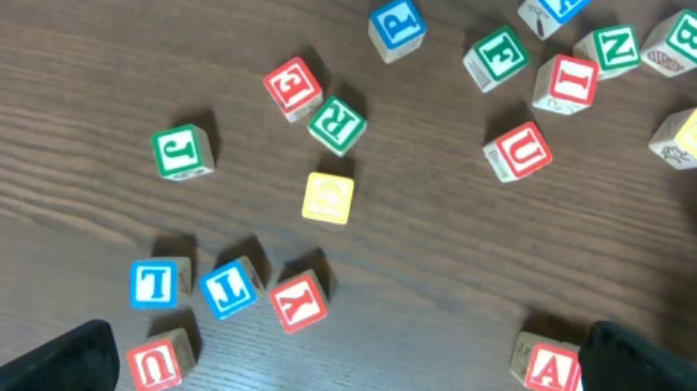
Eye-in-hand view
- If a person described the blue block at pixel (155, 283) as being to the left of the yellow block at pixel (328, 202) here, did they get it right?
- Yes
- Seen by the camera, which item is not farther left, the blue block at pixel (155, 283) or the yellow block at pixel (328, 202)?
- The yellow block
